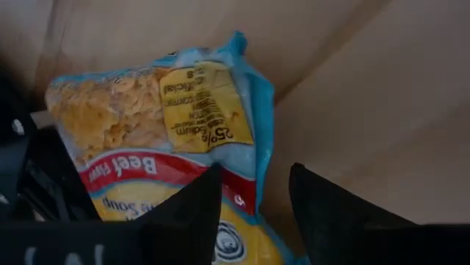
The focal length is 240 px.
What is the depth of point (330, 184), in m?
0.081
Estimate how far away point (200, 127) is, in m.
0.104
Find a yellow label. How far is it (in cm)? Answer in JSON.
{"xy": [206, 124], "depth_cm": 10.3}
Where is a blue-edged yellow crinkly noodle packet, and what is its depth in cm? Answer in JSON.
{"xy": [160, 118], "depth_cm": 11.0}
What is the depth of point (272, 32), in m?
0.110
